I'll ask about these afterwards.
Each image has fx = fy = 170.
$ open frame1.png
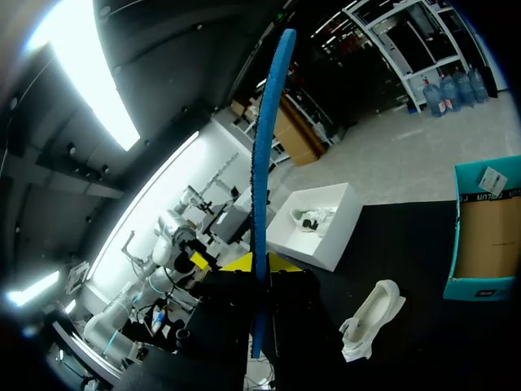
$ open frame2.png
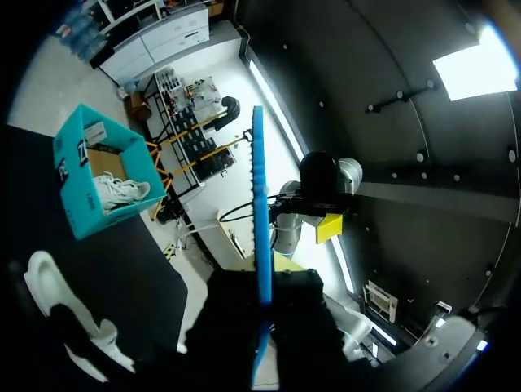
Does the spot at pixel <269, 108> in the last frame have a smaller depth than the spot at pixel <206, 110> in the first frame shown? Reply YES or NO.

YES

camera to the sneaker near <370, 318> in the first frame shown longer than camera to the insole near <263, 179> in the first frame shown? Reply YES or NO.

YES

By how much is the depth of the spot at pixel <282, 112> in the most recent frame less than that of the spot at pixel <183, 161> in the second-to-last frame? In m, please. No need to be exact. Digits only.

1.6

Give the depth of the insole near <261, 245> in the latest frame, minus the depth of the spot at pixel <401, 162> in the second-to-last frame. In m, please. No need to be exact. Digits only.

-1.4

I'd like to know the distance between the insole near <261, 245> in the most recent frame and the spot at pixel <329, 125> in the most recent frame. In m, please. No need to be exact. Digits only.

3.6

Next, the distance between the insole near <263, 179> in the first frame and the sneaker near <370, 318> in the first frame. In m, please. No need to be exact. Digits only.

0.4

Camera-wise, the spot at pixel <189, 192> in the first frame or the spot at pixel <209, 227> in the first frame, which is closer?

spot at pixel <189, 192> in the first frame

